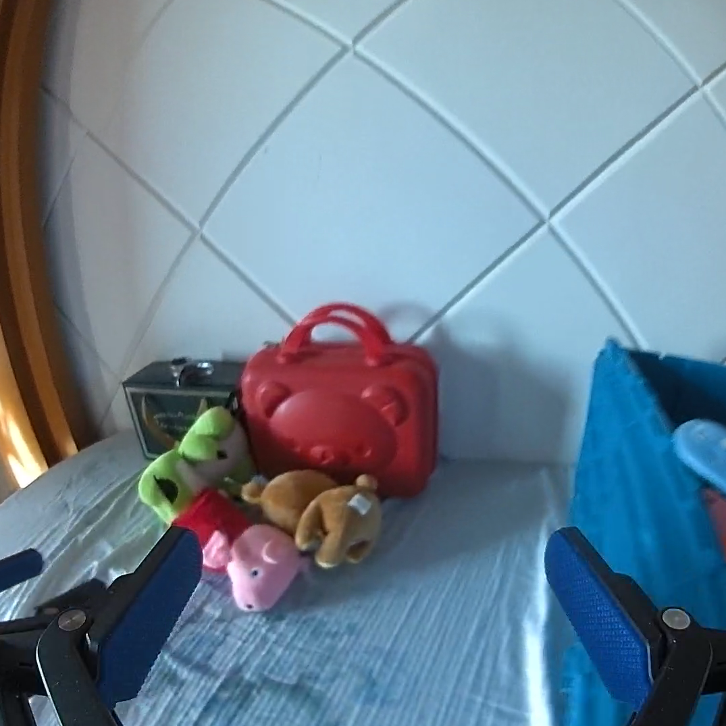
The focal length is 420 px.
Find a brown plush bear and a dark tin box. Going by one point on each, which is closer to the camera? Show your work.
Brown plush bear: pixel (342, 521), depth: about 50.5 cm
Dark tin box: pixel (166, 396), depth: about 70.7 cm
Compare the depths: 50.5 < 70.7
Answer: brown plush bear
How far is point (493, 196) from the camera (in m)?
0.541
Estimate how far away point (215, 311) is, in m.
0.747
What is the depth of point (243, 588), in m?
0.464
